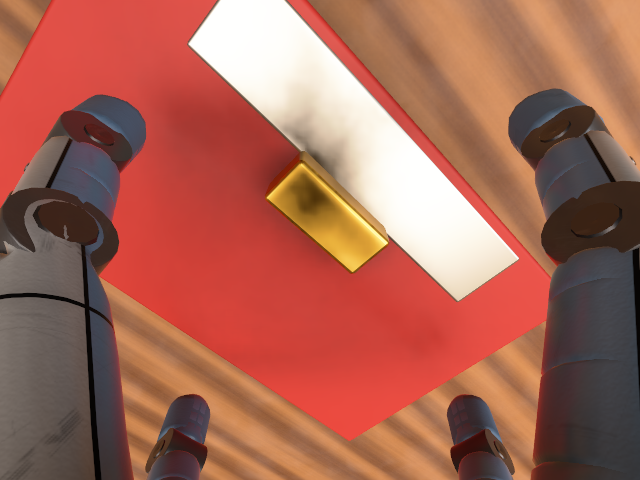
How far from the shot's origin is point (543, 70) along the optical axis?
234 mm

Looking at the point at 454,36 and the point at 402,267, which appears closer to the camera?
the point at 402,267

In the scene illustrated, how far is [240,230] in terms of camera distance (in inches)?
6.45

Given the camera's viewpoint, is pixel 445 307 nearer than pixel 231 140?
No

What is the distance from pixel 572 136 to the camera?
0.080m

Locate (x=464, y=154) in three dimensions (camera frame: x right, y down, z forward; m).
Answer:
(0.101, -0.060, 0.260)

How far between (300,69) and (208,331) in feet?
0.433

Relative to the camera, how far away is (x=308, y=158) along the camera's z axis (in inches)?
5.59

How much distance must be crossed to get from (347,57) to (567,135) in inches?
3.11

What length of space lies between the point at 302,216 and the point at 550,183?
0.087 meters

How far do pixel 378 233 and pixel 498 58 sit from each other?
0.164 m

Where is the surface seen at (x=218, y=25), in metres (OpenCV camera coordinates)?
(-0.035, -0.073, 0.127)

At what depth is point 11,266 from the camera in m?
0.053

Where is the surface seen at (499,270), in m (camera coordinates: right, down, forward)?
(0.082, 0.014, 0.171)

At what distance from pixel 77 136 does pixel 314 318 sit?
13.2 cm

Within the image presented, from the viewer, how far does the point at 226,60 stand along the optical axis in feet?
0.434

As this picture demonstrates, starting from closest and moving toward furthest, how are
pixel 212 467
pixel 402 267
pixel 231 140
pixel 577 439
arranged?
pixel 577 439 < pixel 231 140 < pixel 402 267 < pixel 212 467

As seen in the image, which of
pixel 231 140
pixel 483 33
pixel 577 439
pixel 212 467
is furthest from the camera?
pixel 212 467

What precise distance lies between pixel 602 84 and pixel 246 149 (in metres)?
0.236

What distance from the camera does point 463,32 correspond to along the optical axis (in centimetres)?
22.5

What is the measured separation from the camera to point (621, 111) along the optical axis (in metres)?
0.245

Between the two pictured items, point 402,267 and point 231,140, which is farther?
point 402,267

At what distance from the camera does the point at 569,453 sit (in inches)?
1.66
